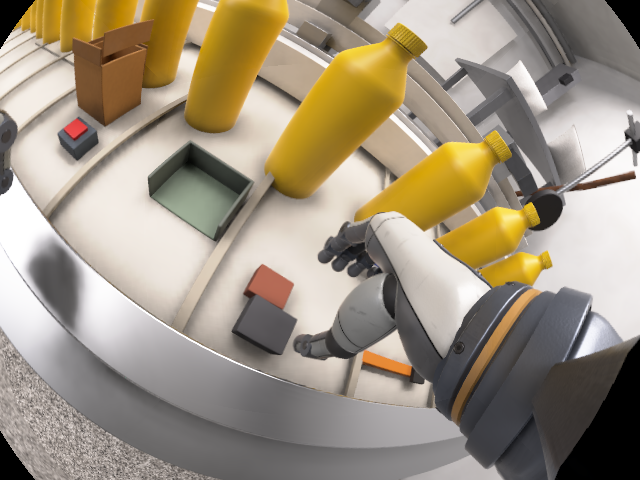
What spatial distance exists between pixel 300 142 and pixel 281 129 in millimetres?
202

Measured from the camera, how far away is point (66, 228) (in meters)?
0.154

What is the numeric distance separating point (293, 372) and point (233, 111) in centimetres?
42.0

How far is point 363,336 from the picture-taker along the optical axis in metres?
0.099

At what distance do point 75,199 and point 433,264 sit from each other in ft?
1.293

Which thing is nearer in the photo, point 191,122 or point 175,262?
point 175,262

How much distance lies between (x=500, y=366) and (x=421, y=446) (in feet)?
0.904

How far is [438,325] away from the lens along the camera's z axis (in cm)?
6.4

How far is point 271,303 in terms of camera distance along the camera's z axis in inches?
9.92

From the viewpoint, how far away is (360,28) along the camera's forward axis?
430mm

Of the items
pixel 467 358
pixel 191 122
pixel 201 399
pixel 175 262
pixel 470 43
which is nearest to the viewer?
pixel 467 358

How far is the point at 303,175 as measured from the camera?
334 mm

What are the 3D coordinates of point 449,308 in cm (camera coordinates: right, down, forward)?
(4.4, 2.3, 6.5)

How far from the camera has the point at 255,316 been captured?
0.234 meters

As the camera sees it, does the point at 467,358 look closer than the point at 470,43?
Yes

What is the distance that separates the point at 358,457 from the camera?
139 mm

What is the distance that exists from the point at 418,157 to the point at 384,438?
24.44 inches

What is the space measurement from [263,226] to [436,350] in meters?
0.301

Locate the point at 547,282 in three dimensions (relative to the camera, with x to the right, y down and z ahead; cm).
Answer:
(161.0, 30.1, 98.2)

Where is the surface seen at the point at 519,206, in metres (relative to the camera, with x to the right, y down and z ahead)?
(0.839, -0.141, 0.674)

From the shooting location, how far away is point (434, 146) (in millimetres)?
566

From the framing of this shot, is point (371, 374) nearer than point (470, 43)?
Yes

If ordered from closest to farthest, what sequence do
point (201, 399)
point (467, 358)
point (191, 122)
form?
point (467, 358) → point (201, 399) → point (191, 122)
